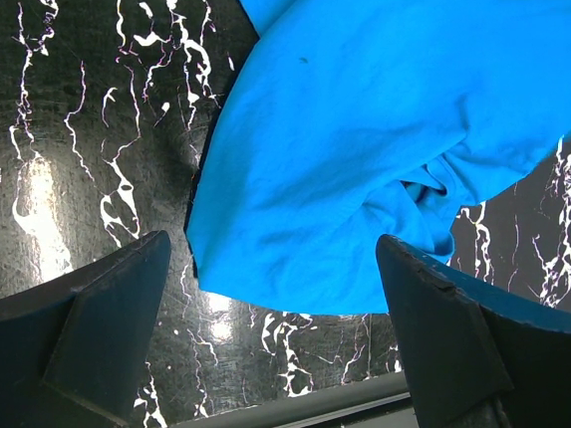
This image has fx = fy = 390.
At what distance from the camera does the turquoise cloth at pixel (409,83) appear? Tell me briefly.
Approximately 0.316 meters.
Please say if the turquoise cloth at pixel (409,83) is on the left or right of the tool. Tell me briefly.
Right for the turquoise cloth at pixel (409,83).
